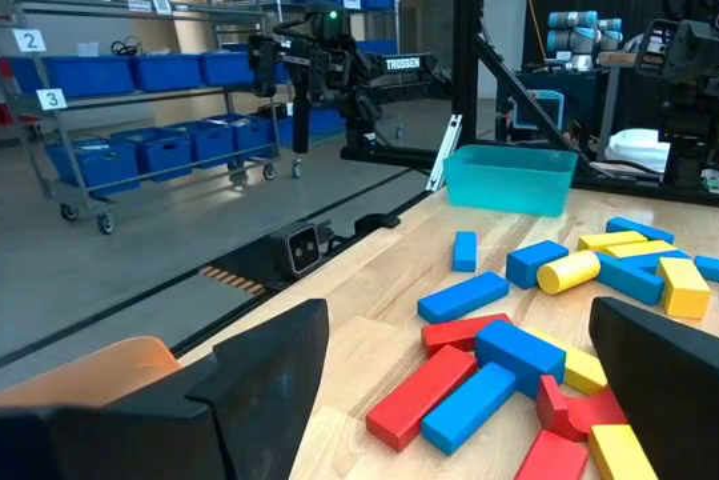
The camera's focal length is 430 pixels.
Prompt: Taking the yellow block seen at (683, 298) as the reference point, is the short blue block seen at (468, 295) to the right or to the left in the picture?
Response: Left.

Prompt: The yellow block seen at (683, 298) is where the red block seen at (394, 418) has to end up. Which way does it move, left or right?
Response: Right.

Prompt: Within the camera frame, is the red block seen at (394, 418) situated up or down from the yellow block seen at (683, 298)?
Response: Down.

